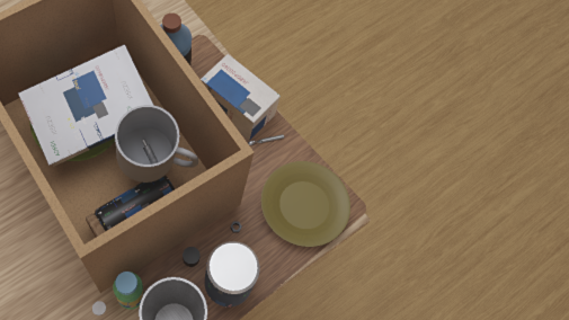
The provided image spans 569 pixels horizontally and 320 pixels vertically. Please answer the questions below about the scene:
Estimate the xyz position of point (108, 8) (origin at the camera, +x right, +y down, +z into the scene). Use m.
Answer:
(-0.287, -0.248, 1.016)

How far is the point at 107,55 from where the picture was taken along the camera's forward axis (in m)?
0.983

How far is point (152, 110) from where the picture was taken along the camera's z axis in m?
0.912

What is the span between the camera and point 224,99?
3.418 feet

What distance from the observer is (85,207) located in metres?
1.006

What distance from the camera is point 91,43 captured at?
106.6 centimetres

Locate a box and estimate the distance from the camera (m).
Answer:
(241, 96), 1.046 m

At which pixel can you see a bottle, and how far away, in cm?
(129, 290), 88.1 cm

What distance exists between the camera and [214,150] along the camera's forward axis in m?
0.960

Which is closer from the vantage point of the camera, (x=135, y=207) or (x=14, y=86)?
(x=135, y=207)

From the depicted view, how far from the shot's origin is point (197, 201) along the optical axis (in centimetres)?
87.5

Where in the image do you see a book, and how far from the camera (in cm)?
(83,105), 96.7 cm

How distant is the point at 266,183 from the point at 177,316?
9.96 inches

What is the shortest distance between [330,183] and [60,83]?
465 millimetres

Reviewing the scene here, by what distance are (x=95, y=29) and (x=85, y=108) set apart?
6.22 inches

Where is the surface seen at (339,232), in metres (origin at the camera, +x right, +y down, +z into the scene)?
(0.085, 0.114, 1.042)

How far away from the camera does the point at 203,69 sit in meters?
1.138

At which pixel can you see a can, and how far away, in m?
(231, 273), 0.896 m

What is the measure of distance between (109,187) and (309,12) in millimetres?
1256
